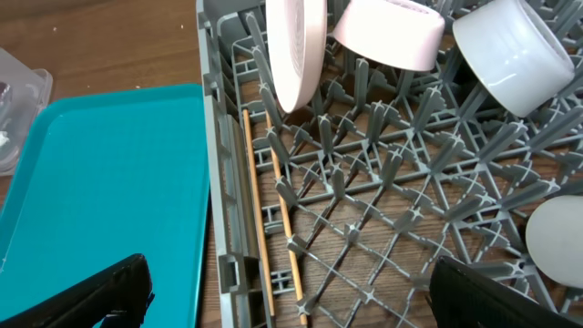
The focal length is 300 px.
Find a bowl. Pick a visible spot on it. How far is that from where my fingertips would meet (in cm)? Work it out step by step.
Where the fingertips would meet: pixel (288, 271), depth ≈ 9.5 cm
Bowl: pixel (392, 32), depth ≈ 27.6 cm
Forward = object depth - fingertip depth = 27.6 - 9.5 = 18.1 cm
Right of the fingertips ≈ 9.7 cm
Down from the fingertips ≈ -15.7 cm
Distance = √(forward² + right² + down²) = √(18.1² + 9.7² + (-15.7)²) = 25.8 cm
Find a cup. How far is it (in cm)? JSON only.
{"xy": [515, 50], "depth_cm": 24.2}
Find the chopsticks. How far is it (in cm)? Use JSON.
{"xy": [257, 219], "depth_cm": 33.1}
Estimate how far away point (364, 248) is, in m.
0.305
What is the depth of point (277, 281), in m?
0.310
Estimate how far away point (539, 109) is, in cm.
32.1
